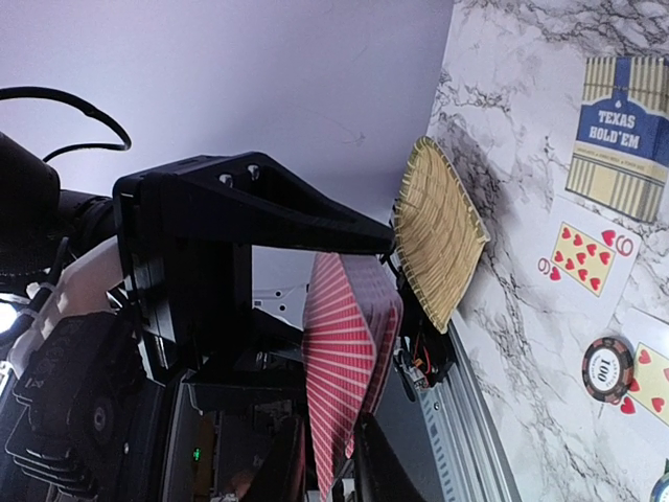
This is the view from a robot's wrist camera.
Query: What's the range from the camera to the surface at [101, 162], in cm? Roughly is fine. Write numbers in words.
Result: Fifty-one centimetres
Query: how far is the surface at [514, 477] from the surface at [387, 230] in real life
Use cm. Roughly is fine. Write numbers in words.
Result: Twenty-six centimetres
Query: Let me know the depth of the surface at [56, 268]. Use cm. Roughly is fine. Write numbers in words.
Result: Ten centimetres
